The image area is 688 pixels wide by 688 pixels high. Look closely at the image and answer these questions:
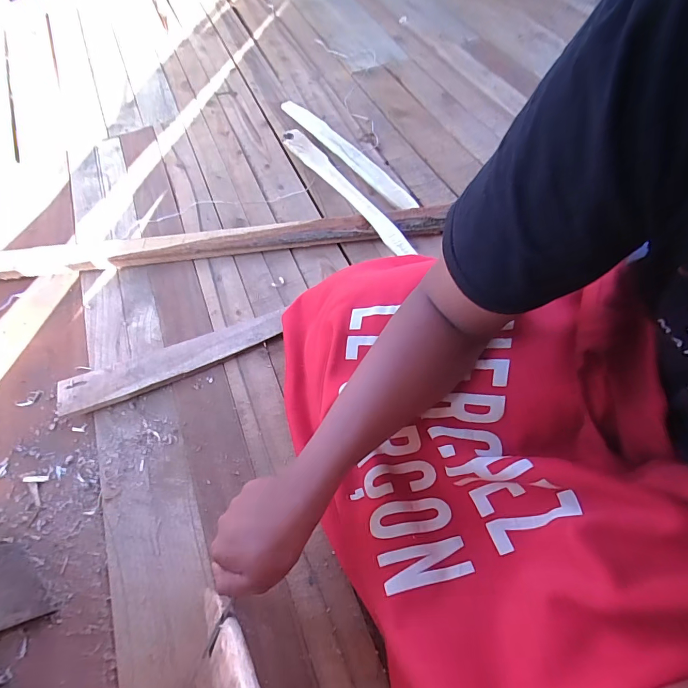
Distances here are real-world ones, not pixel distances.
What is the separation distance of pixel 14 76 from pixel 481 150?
1.267 m

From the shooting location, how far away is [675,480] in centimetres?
31.9

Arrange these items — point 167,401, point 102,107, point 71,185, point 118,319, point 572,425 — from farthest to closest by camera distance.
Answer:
point 102,107 > point 71,185 > point 118,319 > point 167,401 > point 572,425

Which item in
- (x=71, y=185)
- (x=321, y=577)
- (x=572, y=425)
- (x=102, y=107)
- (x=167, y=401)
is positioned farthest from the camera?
(x=102, y=107)

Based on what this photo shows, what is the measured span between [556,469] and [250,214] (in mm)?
691

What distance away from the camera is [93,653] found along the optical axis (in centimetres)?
43.2

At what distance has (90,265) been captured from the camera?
0.705 metres

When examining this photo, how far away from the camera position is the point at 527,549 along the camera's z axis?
350 millimetres

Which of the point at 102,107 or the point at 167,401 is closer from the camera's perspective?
the point at 167,401

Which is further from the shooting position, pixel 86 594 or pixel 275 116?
pixel 275 116

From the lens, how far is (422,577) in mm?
357

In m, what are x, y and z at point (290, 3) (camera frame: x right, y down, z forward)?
(-0.173, -1.083, 1.242)

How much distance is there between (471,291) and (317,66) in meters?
1.051

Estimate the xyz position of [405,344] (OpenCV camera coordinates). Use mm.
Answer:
(60, 1, 379)

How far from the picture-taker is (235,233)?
2.326 ft

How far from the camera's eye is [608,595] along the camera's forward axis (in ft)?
0.898

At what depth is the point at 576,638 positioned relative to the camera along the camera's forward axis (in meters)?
0.282

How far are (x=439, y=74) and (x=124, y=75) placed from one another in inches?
32.77

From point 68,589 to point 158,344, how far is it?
0.343 meters

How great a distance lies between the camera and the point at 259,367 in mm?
596

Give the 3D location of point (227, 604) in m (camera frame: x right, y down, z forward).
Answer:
(-0.113, 0.251, 0.371)

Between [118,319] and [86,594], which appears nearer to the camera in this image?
[86,594]

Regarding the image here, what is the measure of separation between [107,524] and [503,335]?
1.775 feet
